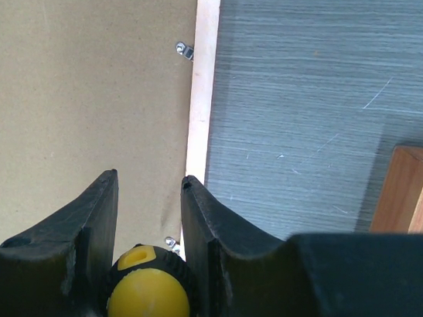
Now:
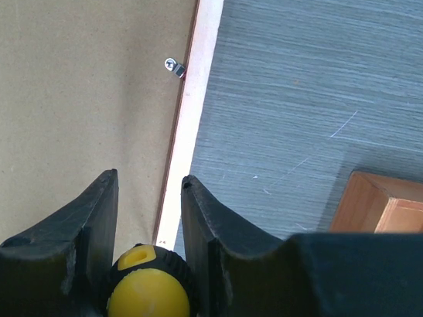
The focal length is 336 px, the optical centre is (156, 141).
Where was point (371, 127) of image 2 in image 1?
[413, 95]
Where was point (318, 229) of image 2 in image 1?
[361, 212]
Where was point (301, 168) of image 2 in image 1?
[331, 144]
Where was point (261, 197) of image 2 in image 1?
[290, 178]
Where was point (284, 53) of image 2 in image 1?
[298, 24]
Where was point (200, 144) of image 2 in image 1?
[219, 124]
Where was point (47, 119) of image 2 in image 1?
[77, 109]
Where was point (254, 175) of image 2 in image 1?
[280, 155]
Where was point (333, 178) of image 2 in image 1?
[372, 154]
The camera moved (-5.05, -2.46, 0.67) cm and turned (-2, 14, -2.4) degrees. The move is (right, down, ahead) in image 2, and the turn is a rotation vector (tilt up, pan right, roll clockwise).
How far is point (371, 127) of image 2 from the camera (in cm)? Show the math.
Match in image 1: (413, 95)
Lens distortion: small
With the camera's turn undone = (413, 95) rotated by (2, -14, 2.4) degrees = (304, 98)
Disparity in x = 304 - 371 = -67 px
Pixels from centre = 304 - 156 = 148 px
Depth = (focal length * move right - pixels from centre * move ahead) / disparity = (336 * (-5.05) - 148 * 0.67) / (-67) = (-1696.8 - 99.16) / (-67) = -1795.96 / (-67) = 26.8 cm
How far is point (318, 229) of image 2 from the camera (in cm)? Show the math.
Match in image 1: (361, 212)
Lens distortion: small
With the camera's turn undone = (361, 212) rotated by (2, -14, 2.4) degrees = (258, 199)
Disparity in x = 258 - 318 = -60 px
Pixels from centre = 258 - 156 = 102 px
Depth = (focal length * move right - pixels from centre * move ahead) / disparity = (336 * (-5.05) - 102 * 0.67) / (-60) = (-1696.8 - 68.34) / (-60) = -1765.14 / (-60) = 29.4 cm
